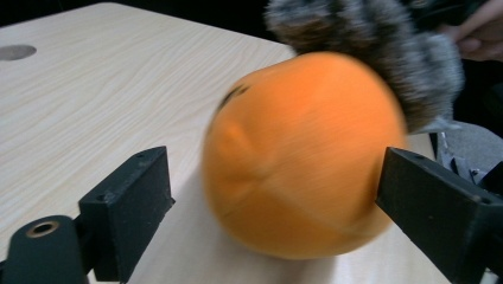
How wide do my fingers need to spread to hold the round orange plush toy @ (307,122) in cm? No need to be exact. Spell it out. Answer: Seven centimetres
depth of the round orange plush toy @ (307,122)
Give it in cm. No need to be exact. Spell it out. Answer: Nine centimetres
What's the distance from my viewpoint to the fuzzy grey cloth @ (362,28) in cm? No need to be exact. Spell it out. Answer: Thirteen centimetres
